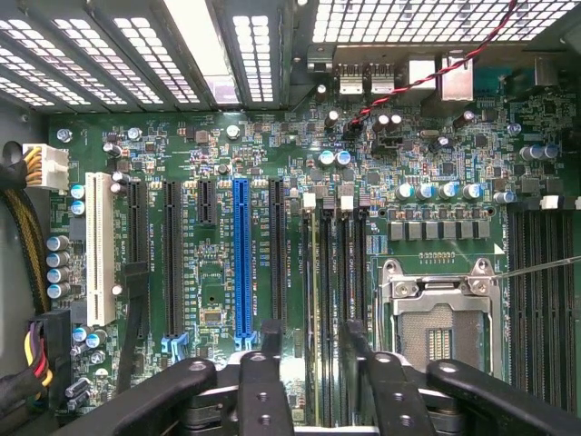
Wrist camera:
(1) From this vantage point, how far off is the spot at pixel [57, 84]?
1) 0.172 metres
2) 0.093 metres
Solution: 1
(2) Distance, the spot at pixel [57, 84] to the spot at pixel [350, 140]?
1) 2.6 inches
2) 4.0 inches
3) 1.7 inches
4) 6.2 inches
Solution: 4
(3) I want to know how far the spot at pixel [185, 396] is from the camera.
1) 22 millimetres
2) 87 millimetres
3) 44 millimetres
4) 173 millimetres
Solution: 2
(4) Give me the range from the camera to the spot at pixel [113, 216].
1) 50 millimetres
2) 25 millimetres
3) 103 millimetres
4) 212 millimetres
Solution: 4
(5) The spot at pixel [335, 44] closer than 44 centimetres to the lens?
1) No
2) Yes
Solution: 2
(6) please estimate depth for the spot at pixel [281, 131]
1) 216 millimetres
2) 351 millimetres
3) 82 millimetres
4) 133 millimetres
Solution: 1
